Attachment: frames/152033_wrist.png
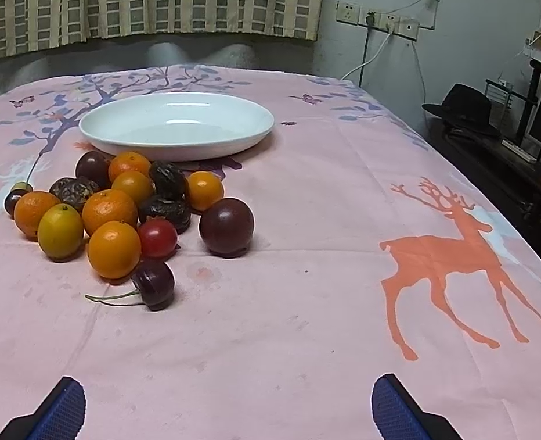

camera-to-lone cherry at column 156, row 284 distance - 8 in
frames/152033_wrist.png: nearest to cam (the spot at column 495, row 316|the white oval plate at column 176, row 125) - the spot at column 495, row 316
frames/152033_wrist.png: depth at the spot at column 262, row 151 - 17 in
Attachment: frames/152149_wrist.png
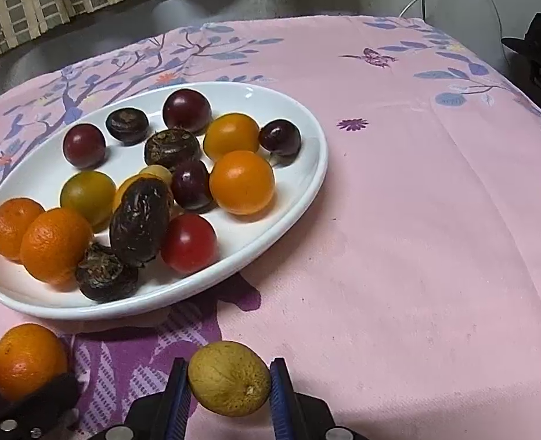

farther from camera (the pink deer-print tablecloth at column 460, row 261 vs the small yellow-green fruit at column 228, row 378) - the pink deer-print tablecloth
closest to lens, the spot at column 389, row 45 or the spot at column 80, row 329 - the spot at column 80, row 329
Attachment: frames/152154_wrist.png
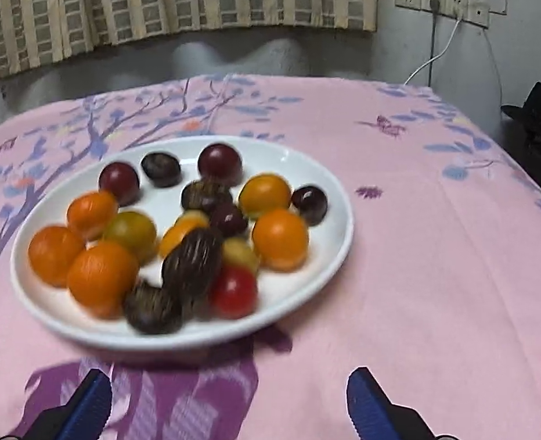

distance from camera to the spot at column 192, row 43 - 39 in
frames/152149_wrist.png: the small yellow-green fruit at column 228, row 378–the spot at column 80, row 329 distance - 5 in
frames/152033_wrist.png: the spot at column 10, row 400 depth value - 5 in
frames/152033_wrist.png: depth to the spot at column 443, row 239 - 12 in
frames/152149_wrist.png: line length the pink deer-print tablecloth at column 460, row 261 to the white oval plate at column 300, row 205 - 4 in
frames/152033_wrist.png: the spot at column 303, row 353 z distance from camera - 8 in
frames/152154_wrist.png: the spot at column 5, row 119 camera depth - 42 in
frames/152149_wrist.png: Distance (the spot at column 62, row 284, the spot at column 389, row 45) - 19 in
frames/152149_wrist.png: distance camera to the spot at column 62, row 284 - 7 in
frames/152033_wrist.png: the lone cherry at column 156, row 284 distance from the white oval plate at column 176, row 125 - 14 in
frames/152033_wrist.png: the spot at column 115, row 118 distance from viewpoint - 19 in
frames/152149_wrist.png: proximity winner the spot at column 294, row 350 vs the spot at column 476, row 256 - the spot at column 294, row 350
